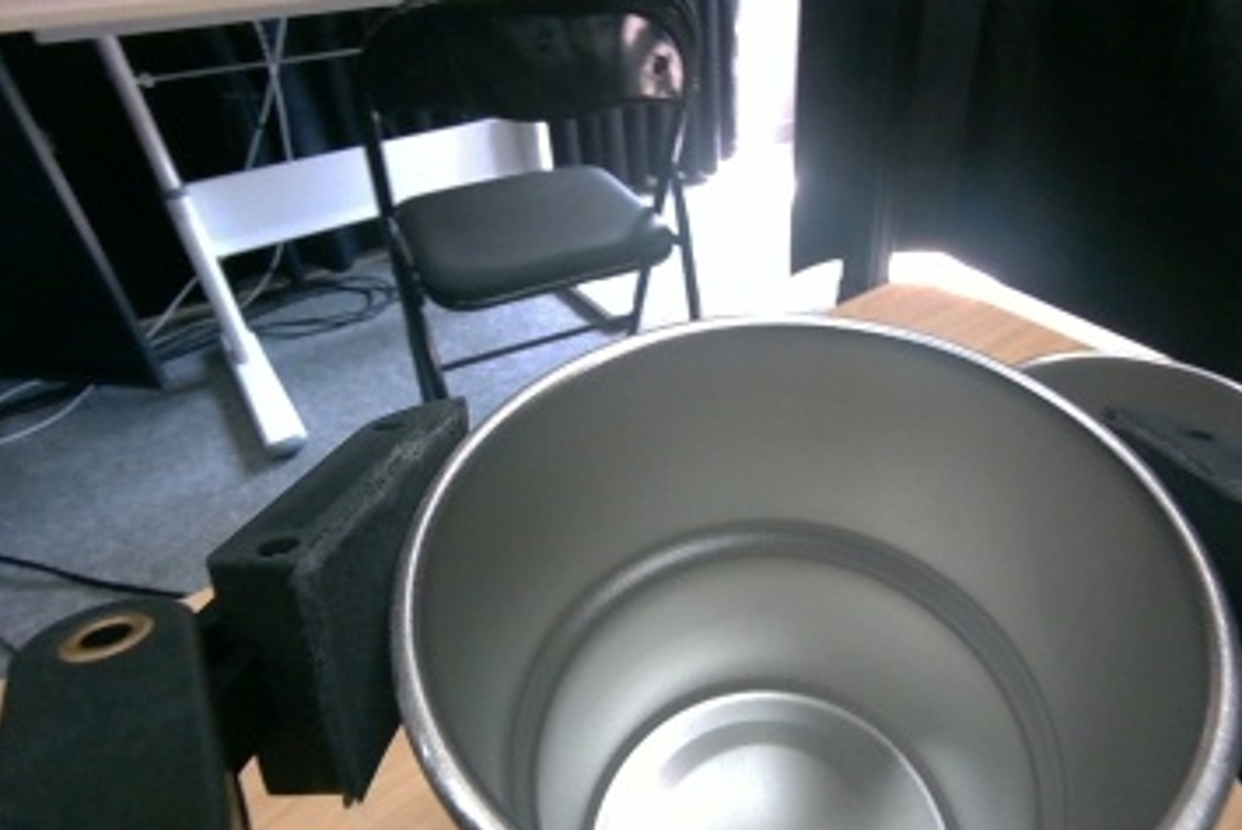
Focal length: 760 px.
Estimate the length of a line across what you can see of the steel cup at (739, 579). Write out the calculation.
True span ≈ 7.1 cm
Opposite edges: (400, 579), (1215, 579)
Apparent span = 1215 - 400 = 815 px
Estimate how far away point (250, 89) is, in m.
1.618
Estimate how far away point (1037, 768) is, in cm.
8.6
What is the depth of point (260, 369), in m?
1.569
